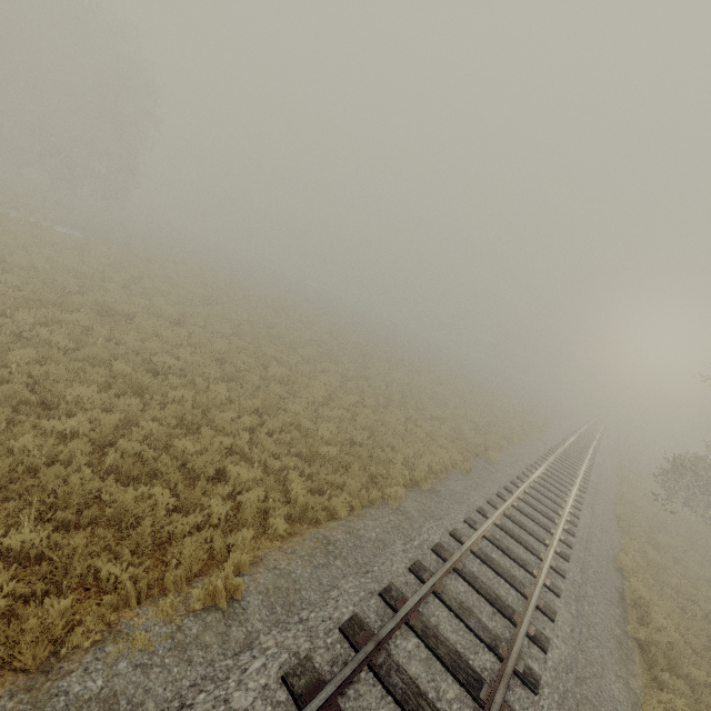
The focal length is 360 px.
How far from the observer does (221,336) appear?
16.8 m

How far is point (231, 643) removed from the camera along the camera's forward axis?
4.41m

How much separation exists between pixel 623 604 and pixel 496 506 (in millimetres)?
3846

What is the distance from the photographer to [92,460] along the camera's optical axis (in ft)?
21.4

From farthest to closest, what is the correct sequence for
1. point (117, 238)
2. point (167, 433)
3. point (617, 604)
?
point (117, 238), point (617, 604), point (167, 433)

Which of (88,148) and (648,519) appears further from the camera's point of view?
(88,148)

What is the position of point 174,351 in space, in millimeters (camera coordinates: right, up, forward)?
(-6427, 138, 12656)

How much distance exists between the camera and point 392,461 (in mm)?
11953

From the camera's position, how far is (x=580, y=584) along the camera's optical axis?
30.0 feet

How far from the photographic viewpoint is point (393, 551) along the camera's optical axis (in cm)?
722

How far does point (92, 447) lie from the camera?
652cm

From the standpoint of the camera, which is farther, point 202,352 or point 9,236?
point 9,236

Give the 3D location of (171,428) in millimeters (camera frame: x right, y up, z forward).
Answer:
(-4453, -1762, 8609)

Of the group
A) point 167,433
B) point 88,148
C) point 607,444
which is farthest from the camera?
point 607,444

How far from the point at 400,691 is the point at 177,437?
6.69 m

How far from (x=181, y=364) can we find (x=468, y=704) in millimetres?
10868

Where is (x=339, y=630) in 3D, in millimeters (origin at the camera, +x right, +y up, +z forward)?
(-227, -3873, 5008)

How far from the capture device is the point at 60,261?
16203mm

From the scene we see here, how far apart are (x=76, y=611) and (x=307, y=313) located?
2994 centimetres

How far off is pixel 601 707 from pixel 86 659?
25.5 ft

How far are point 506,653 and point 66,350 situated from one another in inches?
486

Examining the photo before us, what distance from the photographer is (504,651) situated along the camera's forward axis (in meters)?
5.87

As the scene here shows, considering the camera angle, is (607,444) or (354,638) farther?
(607,444)
